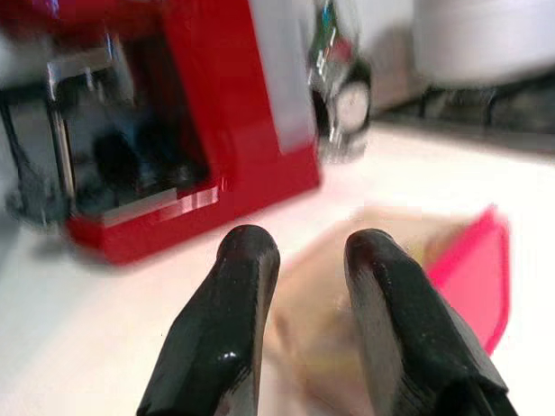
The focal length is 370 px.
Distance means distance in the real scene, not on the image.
point (437, 309) to point (325, 88) straight line: 408 mm.
real distance point (112, 93) to point (36, 21): 102 mm.
point (325, 88) z-depth: 438 mm.
